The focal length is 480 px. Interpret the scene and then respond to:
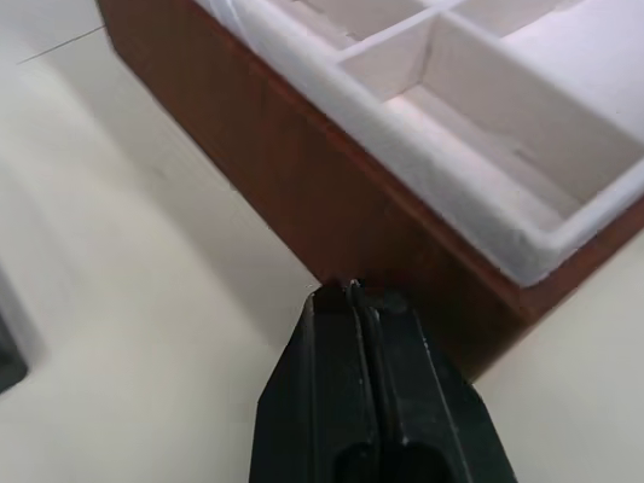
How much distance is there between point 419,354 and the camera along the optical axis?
71mm

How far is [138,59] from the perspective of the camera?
0.154 meters

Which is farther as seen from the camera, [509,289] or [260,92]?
[260,92]

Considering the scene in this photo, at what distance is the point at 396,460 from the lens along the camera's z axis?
0.185 feet

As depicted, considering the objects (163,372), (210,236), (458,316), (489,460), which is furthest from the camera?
(210,236)

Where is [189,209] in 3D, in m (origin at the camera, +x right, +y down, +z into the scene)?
(-0.039, -0.009, 0.139)

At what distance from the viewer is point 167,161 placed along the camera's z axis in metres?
0.149

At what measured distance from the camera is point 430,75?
0.152m

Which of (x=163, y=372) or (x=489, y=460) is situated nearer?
(x=489, y=460)

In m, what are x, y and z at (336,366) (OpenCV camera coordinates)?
(0.002, 0.017, 0.065)

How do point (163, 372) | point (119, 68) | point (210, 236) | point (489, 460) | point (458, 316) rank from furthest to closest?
point (119, 68)
point (210, 236)
point (163, 372)
point (458, 316)
point (489, 460)

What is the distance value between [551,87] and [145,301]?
0.398 ft

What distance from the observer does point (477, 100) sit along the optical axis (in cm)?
14.4

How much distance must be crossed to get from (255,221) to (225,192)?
1.5cm

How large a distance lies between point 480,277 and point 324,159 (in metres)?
0.036

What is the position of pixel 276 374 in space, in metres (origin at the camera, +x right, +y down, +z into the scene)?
(-0.007, 0.019, 0.068)

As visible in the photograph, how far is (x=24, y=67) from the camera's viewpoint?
0.174 meters

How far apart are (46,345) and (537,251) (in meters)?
0.110

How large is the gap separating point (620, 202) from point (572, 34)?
0.443ft

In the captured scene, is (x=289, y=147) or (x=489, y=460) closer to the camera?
(x=489, y=460)

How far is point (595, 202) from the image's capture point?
0.071 m

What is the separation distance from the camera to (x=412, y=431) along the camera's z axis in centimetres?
5.6

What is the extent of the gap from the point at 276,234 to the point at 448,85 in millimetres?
71
